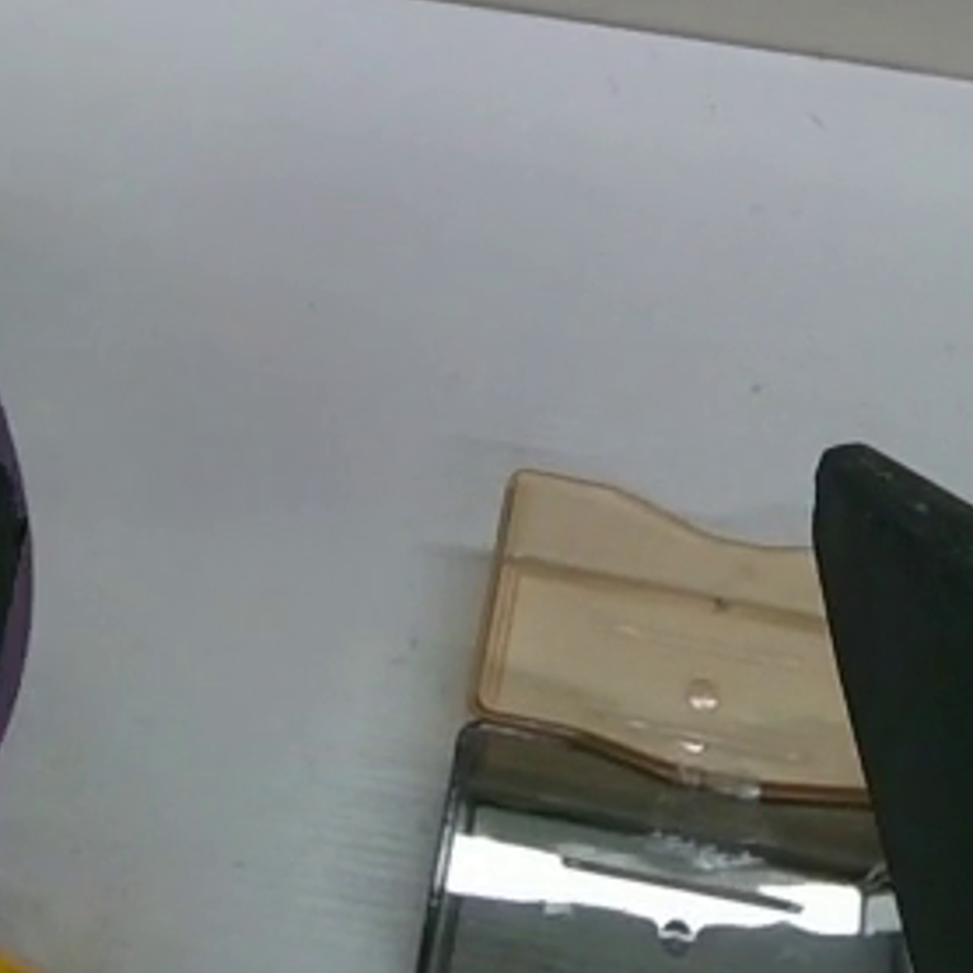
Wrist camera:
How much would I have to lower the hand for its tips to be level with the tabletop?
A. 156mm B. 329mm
B. 329mm
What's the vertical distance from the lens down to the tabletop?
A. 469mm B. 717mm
A. 469mm
